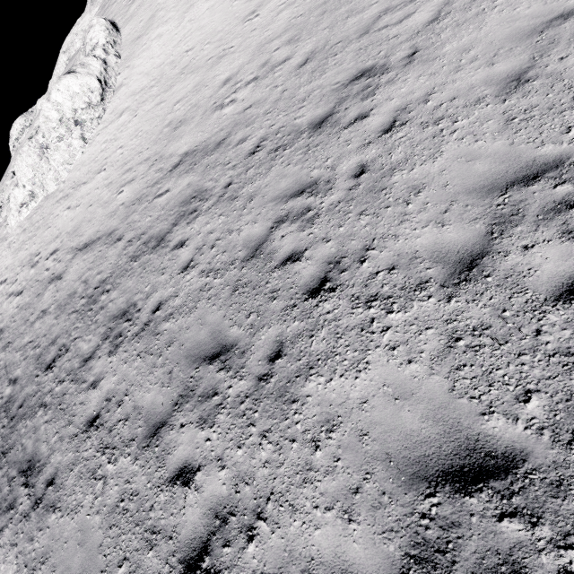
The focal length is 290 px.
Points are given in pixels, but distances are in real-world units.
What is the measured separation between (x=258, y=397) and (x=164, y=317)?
3.73 meters

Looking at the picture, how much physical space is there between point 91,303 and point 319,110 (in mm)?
9385

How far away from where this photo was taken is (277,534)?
3.38 metres

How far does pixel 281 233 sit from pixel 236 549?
5.26 metres

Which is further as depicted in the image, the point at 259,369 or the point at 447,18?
the point at 447,18

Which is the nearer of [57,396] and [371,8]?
[57,396]

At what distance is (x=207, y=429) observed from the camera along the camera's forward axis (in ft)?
15.3

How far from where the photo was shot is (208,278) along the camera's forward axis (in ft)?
22.6

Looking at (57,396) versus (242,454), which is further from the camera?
(57,396)

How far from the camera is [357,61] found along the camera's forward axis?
8.38 meters

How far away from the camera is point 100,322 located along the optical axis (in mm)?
8547

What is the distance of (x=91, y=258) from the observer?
11453mm

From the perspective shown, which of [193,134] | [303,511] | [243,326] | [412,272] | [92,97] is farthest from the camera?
[92,97]

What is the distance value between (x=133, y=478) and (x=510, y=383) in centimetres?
586

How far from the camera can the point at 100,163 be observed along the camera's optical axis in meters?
16.1

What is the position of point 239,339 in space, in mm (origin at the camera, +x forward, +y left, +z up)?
(5344, 893, -977)

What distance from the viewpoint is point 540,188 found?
13.3 feet

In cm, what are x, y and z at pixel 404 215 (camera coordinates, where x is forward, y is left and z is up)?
(491, -200, 122)

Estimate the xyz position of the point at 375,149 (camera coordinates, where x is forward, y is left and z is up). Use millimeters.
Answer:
(6160, -1896, 2955)

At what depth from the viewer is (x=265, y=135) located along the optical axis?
8.91 metres

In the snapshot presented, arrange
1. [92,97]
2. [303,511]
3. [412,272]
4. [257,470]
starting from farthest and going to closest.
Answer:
[92,97] > [412,272] > [257,470] > [303,511]

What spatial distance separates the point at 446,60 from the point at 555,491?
320 inches

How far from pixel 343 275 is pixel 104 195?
1410cm
